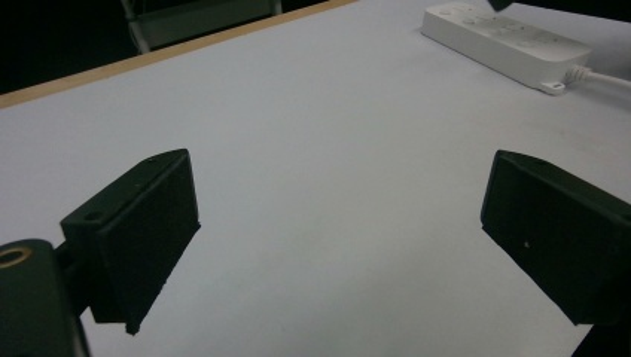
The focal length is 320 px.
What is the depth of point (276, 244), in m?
0.217
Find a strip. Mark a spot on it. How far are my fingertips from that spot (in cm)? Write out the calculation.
Where the fingertips would meet: at (344, 184), depth: about 11.2 cm
Strip: at (505, 40), depth: about 35.8 cm
Forward = object depth - fingertip depth = 35.8 - 11.2 = 24.6 cm
Right of the fingertips: about 20.2 cm
Down from the fingertips: about -15.6 cm
Total distance = sqrt(forward^2 + right^2 + down^2) = sqrt(24.6^2 + 20.2^2 + (-15.6)^2) = 35.4 cm
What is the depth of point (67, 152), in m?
0.310
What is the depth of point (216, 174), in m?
0.272
